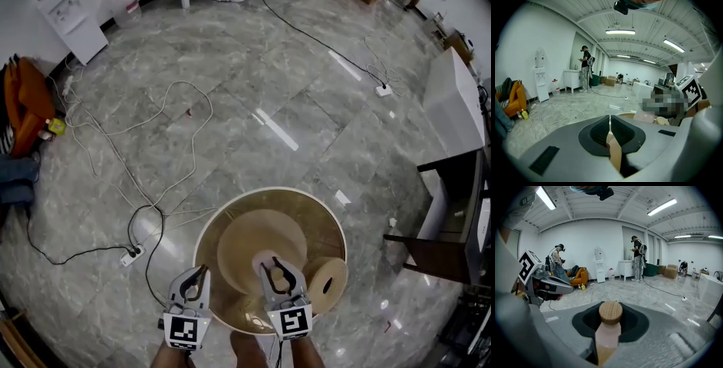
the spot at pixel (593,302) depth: 3.5 feet.
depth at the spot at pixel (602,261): 6.6 feet.
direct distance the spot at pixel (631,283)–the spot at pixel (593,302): 4.6 feet.
